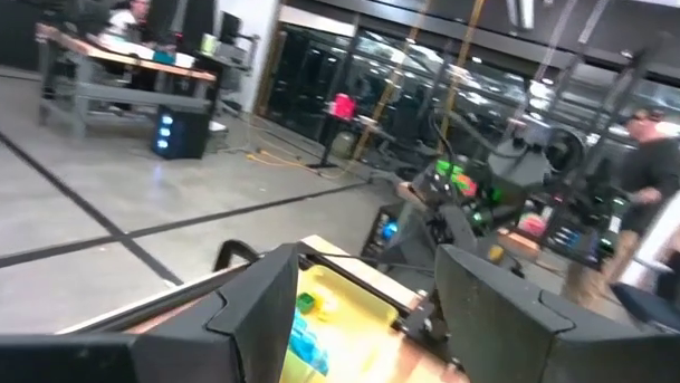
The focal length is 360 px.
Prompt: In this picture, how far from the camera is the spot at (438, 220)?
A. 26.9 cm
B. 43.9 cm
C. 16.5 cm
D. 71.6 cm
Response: B

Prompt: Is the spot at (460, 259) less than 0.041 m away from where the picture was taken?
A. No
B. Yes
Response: A

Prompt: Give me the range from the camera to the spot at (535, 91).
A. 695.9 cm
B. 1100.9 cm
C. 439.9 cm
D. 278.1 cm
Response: C

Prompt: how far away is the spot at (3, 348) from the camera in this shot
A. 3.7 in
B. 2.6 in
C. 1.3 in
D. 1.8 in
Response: C

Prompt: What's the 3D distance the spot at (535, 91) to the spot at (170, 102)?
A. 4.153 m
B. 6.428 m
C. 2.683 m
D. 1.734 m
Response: A

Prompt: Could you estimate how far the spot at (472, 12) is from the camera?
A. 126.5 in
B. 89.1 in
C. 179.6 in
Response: C

